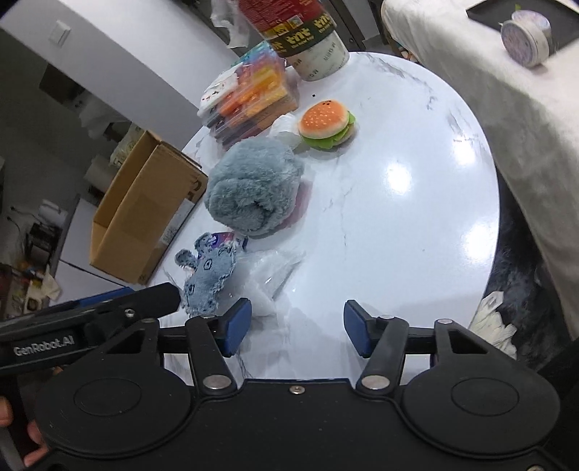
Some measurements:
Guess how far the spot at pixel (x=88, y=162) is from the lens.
Approximately 69.4in
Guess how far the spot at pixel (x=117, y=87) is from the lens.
Approximately 29.1in
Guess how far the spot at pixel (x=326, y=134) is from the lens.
Approximately 9.4in
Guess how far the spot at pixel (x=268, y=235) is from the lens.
Approximately 10.3in
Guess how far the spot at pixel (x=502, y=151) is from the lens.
Approximately 21.9in
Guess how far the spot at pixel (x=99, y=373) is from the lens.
Approximately 1.9in
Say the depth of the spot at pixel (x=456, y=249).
Approximately 6.2in
